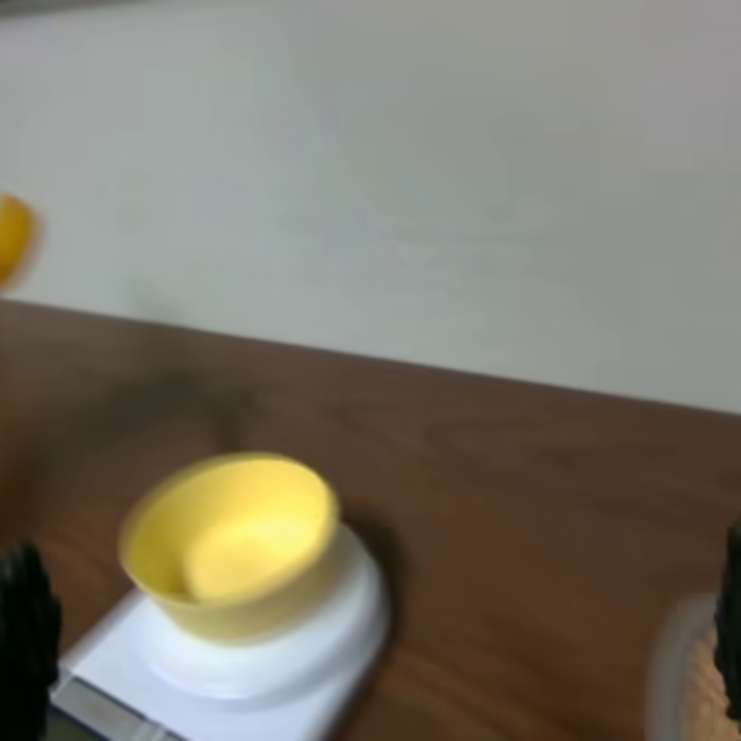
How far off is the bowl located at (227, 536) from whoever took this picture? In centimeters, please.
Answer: 42.3 centimetres
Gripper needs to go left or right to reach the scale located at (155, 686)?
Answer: left
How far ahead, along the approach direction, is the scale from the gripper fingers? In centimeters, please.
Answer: 18.7 centimetres
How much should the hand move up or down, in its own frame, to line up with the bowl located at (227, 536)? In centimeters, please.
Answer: down: 20.2 centimetres
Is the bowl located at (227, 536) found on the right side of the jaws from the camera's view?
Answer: no
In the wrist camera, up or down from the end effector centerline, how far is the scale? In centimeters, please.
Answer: down: 24.0 centimetres
